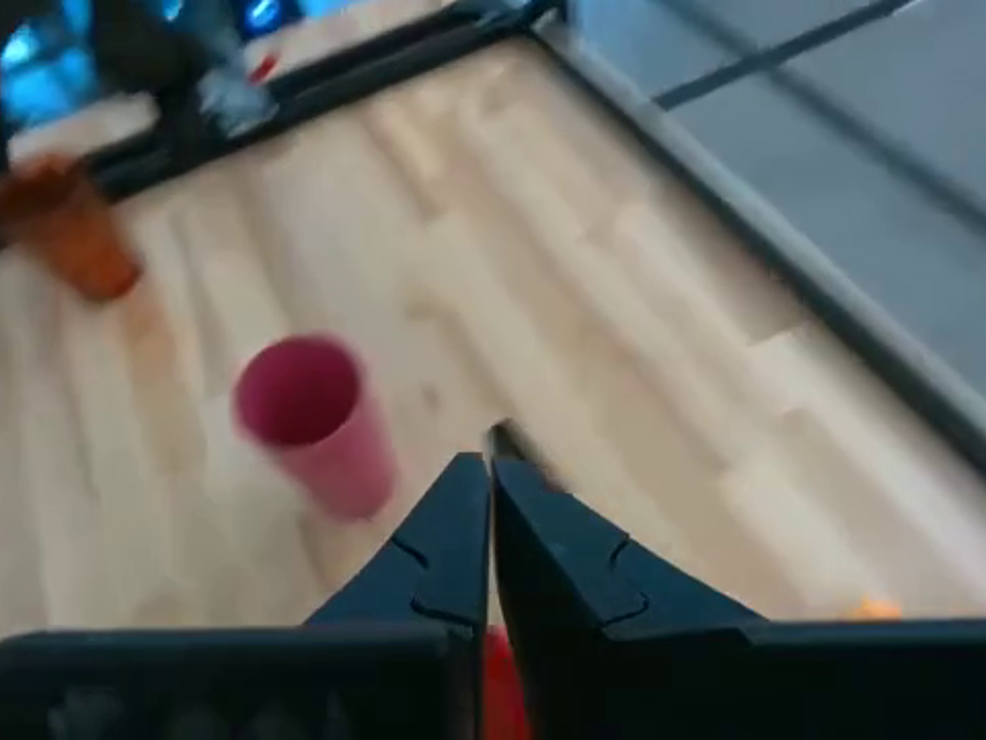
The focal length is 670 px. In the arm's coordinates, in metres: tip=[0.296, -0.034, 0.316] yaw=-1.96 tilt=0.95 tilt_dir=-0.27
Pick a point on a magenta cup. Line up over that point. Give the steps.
Magenta cup: at (307, 410)
Where the gripper would land: (549, 714)
Gap right in the image ≈ -0.137 m
Gap up in the image ≈ 0.169 m
Image right, in the arm's axes = (cos(yaw), sin(yaw)) = (cos(-1.96), sin(-1.96)) = (-0.379, -0.925)
Image up, in the arm's axes = (-sin(yaw), cos(yaw)) = (0.925, -0.379)
Move = gap right · image right + gap up · image up = -0.137 · (-0.379, -0.925) + 0.169 · (0.925, -0.379) = (0.208, 0.063) m
New position = tip + move = (0.296, -0.034) + (0.208, 0.063) = (0.504, 0.029) m
Length of the move = √(0.208² + 0.063²) = 0.217 m
Lined up to begin with (within 0.02 m)? 0.217 ≥ 0.02, so no
